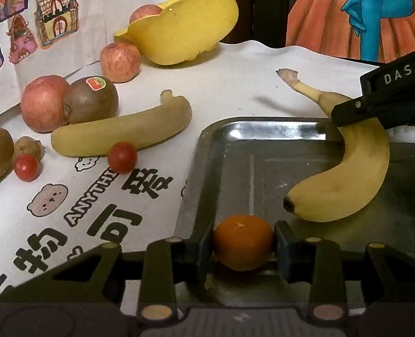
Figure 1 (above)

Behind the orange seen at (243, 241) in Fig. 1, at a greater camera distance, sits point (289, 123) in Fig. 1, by 5.1 in.
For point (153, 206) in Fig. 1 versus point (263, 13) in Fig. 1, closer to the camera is point (153, 206) in Fig. 1.
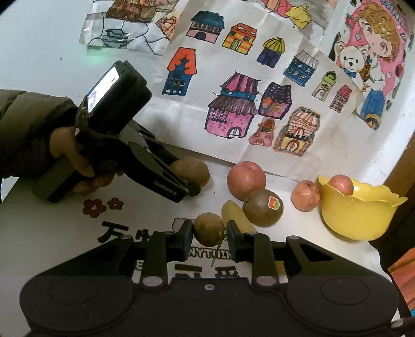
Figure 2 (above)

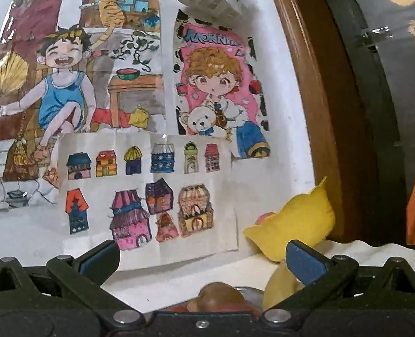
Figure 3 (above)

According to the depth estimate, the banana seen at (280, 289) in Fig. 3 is 9.4 in from the camera.
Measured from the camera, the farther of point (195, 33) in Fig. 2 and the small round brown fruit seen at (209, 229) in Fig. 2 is point (195, 33) in Fig. 2.
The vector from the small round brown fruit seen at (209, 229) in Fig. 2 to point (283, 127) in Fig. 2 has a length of 10.5 in.
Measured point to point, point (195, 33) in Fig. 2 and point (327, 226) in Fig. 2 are 17.5 in apart.
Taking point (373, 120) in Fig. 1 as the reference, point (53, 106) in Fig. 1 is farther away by 2.7 in.
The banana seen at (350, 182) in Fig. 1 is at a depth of 6.8 in.
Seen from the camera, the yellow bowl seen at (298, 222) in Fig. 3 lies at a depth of 17.1 in.
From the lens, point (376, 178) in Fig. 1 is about 7.1 in away.
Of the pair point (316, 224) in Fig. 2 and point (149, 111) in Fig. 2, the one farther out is point (316, 224) in Fig. 2.
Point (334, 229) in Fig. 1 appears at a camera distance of 7.0 in.
